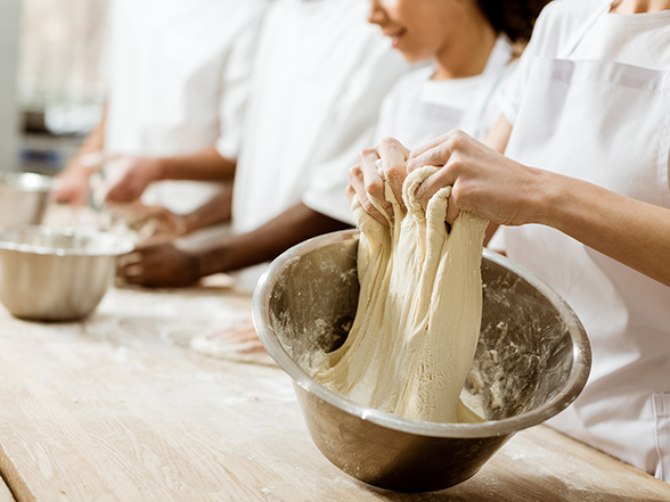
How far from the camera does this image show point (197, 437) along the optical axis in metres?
0.85

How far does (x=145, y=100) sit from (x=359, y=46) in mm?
1137

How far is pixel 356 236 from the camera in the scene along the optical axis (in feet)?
3.03

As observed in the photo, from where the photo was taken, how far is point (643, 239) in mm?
742

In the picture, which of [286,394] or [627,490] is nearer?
[627,490]

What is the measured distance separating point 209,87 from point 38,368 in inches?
59.3

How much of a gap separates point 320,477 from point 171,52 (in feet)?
6.60

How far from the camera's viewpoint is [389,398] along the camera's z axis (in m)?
0.81

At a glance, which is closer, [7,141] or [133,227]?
[133,227]

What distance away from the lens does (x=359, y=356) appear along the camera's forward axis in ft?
2.79

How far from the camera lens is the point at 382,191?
0.84 metres

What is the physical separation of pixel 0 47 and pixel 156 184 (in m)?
1.96

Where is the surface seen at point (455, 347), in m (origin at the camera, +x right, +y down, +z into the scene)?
(0.14, 0.12, 0.80)

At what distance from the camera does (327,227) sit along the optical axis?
5.65 ft

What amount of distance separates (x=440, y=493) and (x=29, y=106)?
403 cm

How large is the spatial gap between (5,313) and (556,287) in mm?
1025

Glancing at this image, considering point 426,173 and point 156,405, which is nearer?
point 426,173

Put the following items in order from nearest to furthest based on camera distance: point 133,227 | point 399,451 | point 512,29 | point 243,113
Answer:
1. point 399,451
2. point 512,29
3. point 133,227
4. point 243,113

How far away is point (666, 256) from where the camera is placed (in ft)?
2.45

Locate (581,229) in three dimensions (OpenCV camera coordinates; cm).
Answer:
(27, -2, 75)

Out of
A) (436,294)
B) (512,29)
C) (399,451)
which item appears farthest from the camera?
(512,29)

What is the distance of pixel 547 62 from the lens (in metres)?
0.98

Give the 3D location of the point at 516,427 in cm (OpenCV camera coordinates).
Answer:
(17, 17, 64)
